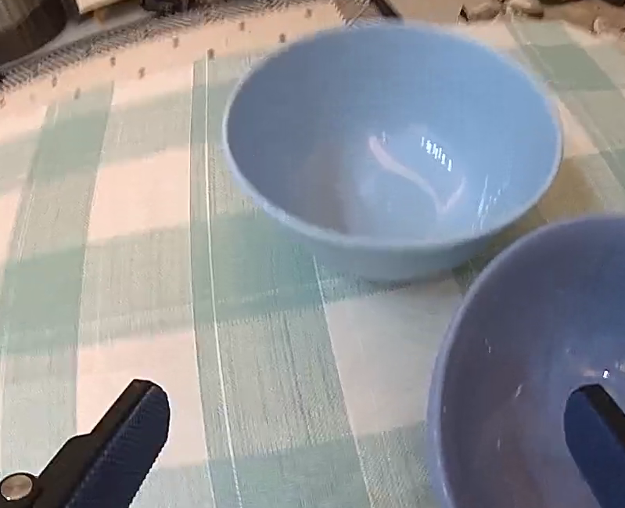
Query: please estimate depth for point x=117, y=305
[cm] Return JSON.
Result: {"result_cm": 33.6}
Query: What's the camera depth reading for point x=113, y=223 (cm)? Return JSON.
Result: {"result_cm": 37.9}
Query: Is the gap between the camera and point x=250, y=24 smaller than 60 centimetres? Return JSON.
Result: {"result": false}
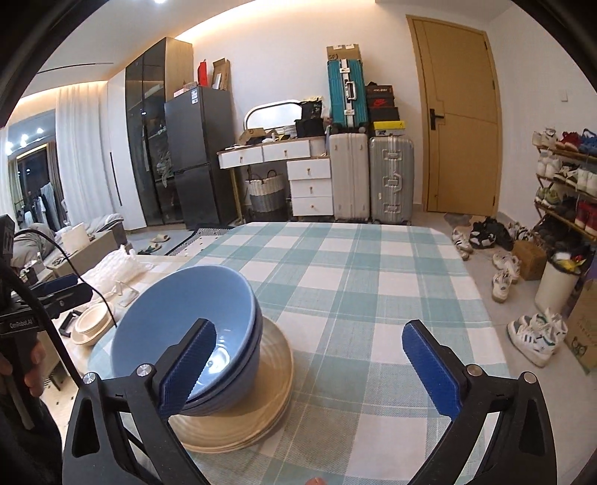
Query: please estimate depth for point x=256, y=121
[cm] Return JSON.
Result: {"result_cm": 216.2}
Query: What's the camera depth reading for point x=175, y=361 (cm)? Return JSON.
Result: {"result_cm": 7.0}
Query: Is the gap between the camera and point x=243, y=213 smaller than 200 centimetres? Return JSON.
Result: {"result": false}
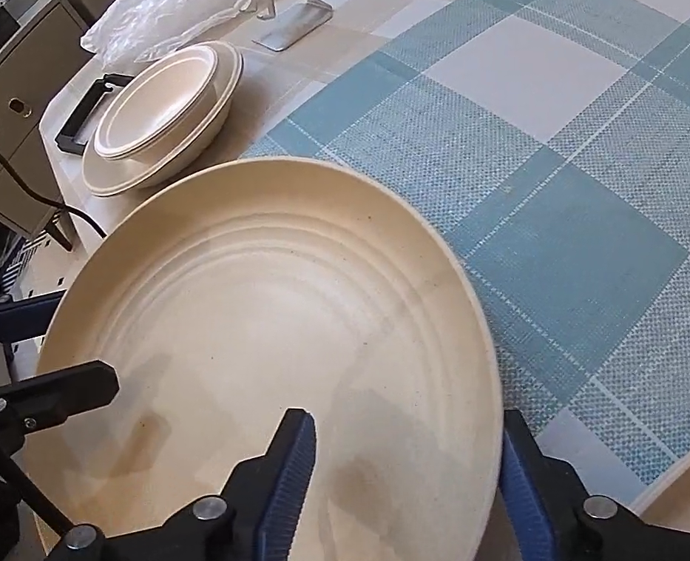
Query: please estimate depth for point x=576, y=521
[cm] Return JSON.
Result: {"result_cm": 6.8}
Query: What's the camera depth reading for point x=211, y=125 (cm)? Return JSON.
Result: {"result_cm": 37.3}
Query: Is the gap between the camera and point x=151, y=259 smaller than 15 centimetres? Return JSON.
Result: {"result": false}
